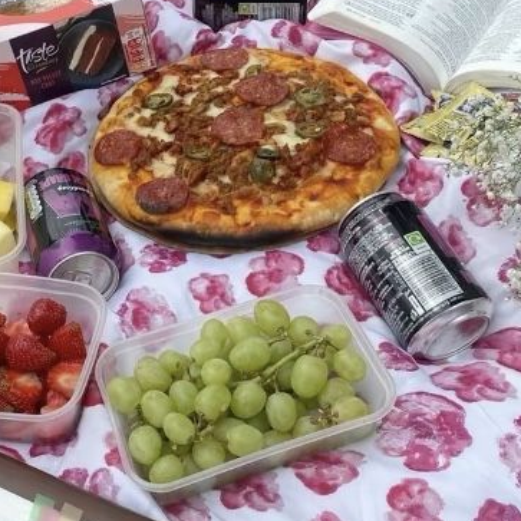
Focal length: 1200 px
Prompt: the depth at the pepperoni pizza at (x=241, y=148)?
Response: 97.3 cm.

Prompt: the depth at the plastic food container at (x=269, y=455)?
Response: 81.0 cm.

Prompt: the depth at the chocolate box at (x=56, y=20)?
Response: 100.3 cm.

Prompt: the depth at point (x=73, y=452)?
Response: 85.6 cm.

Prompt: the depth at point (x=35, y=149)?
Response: 103.6 cm.

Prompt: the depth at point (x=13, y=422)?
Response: 84.9 cm.

